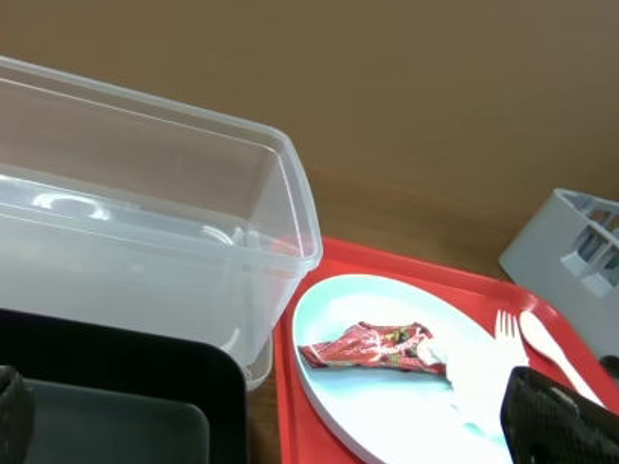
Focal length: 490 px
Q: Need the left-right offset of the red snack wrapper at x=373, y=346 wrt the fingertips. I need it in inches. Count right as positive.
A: 2.9
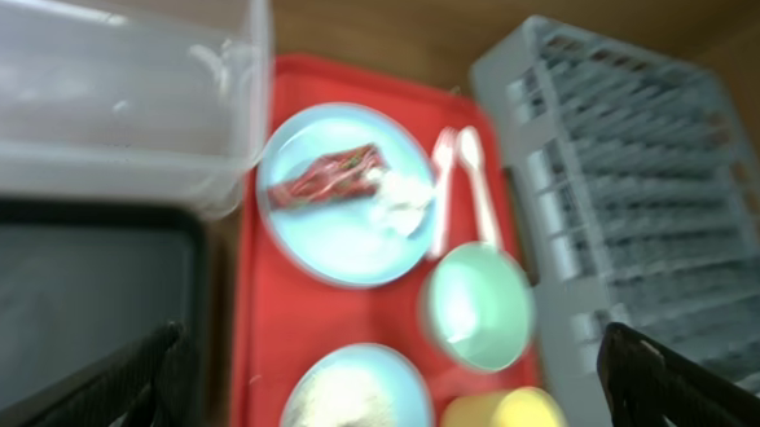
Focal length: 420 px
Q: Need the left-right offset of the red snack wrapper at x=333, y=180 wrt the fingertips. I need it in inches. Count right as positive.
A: -2.4
